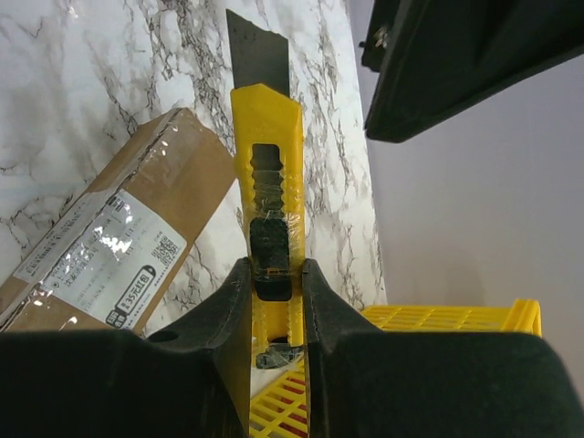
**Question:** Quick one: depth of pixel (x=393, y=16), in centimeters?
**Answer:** Approximately 15 cm.

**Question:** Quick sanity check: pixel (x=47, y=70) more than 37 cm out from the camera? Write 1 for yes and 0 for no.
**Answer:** 0

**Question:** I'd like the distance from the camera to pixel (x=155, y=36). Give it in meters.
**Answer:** The camera is 0.33 m from pixel (x=155, y=36).

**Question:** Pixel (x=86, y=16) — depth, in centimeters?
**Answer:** I'd estimate 29 cm.

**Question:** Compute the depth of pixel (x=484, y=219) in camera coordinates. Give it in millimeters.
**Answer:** Roughly 525 mm.

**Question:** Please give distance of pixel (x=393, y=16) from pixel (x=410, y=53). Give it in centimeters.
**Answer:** Estimated: 7 cm.

